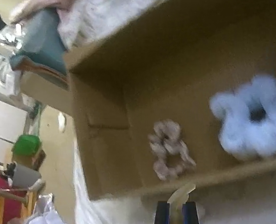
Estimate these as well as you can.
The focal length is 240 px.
<question>I need the actual distance from pixel <146, 192> to the smaller beige patterned scrunchie at <169, 150>, not the on-screen one. [cm] Roughly is fine.</question>
<answer>About 9 centimeters, straight-line.</answer>
<question>Camera distance of the smaller beige patterned scrunchie at <169, 150>, in cm? Roughly is fine.</question>
<answer>The camera is 31 centimeters from the smaller beige patterned scrunchie at <169, 150>.</answer>
<question>From the camera, how far is pixel <88, 122>, in cm? Roughly is fine.</question>
<answer>33 centimeters from the camera.</answer>
